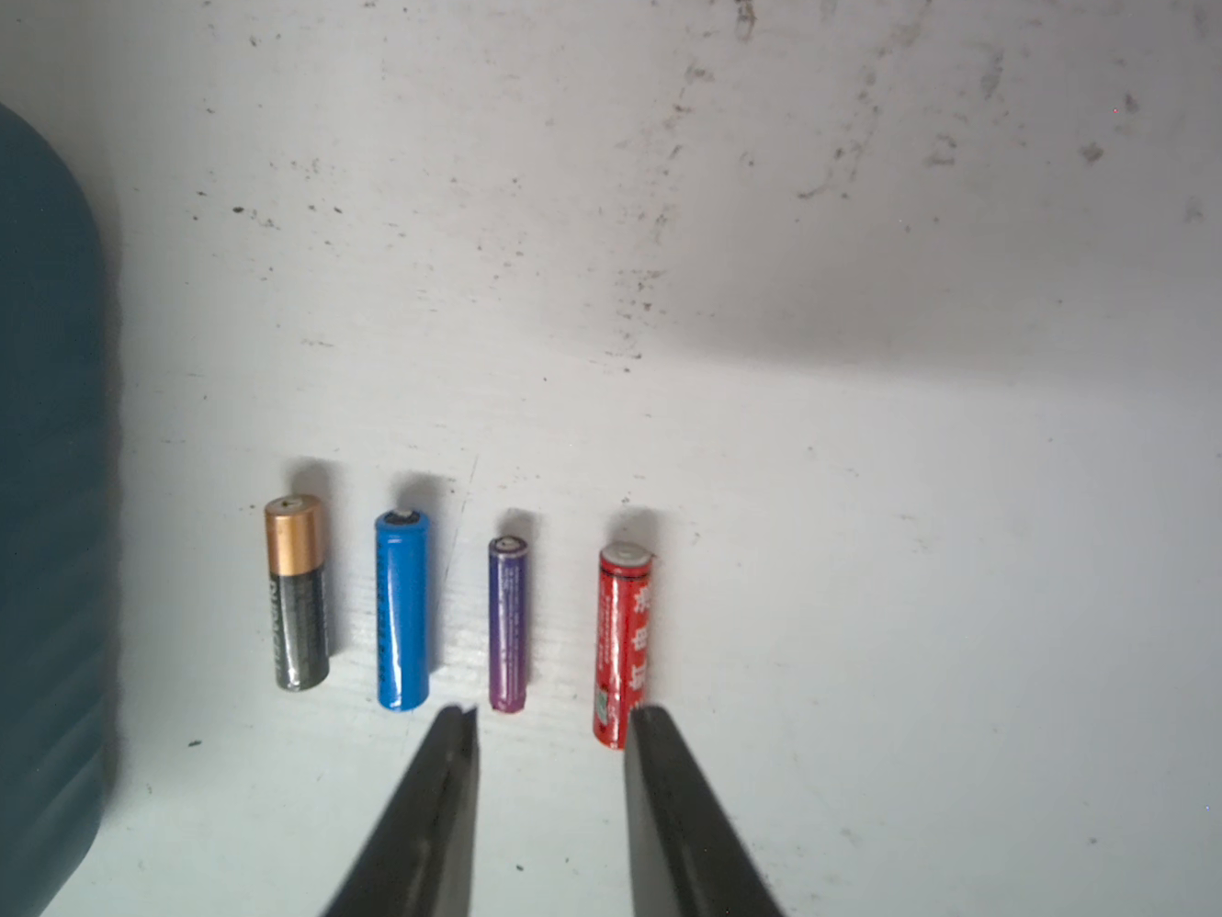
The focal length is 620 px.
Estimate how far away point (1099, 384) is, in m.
0.14
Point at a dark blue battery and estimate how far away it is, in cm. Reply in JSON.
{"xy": [402, 527], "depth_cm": 15.5}
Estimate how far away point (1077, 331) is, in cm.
13.9
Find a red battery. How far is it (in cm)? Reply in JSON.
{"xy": [623, 585], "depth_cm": 14.9}
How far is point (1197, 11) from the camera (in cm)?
12.5
